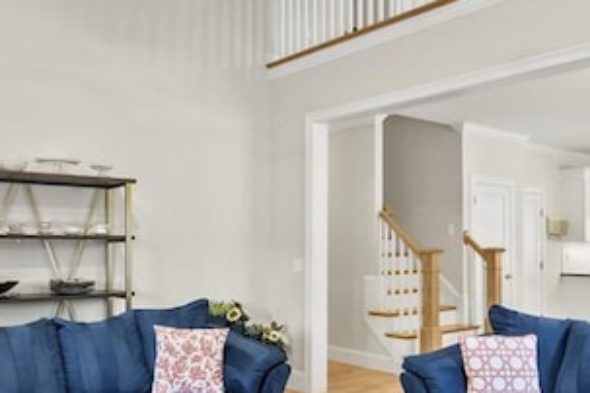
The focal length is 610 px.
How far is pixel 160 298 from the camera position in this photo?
5.18 meters

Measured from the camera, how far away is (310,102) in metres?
5.56

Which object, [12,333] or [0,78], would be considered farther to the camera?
[0,78]

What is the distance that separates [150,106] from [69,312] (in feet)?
6.06

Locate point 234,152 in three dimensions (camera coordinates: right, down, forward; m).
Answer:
(-0.57, -0.40, 5.79)

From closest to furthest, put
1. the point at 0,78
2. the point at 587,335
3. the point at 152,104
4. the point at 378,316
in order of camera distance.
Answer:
1. the point at 587,335
2. the point at 0,78
3. the point at 152,104
4. the point at 378,316

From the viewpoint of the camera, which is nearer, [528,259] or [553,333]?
[553,333]

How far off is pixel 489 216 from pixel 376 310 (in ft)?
7.39

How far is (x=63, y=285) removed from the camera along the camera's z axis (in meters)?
4.45

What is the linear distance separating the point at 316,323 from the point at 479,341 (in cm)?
240

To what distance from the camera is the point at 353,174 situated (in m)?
6.92

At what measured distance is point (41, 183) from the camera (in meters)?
4.56

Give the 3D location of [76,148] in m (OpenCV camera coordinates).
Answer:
(-1.72, -0.37, 4.80)

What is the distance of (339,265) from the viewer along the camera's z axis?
6.95m

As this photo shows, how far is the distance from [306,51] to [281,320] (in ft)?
8.06

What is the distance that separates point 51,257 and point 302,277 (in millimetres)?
2146

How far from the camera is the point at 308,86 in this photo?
221 inches

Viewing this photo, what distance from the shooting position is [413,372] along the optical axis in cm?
315

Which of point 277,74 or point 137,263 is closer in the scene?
point 137,263

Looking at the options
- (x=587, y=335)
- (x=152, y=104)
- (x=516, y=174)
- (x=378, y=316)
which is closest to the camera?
(x=587, y=335)

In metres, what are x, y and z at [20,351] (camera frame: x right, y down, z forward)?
(-1.42, 0.80, 3.09)

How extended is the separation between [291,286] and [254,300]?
1.40 ft

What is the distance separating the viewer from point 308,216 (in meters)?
5.49
